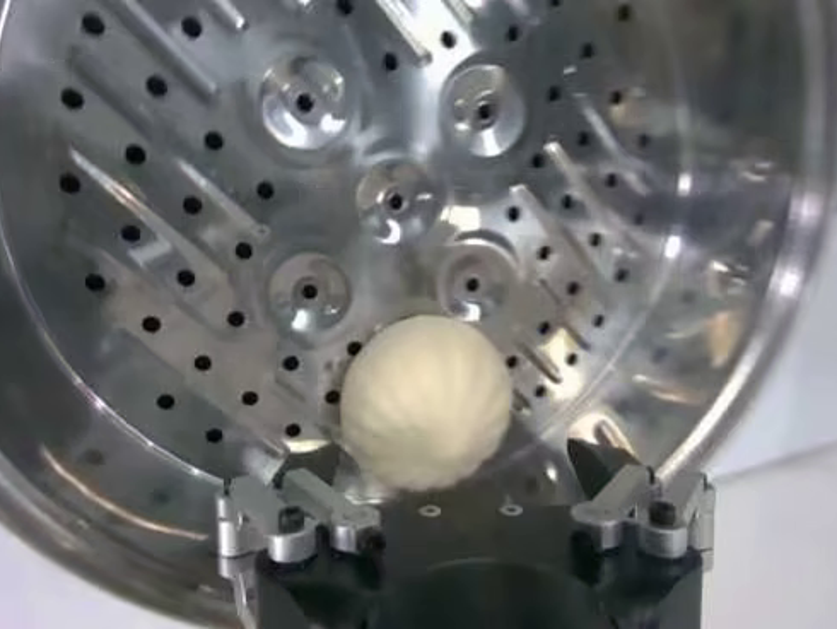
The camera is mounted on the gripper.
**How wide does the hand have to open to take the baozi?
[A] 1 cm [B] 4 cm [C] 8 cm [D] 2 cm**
[C]

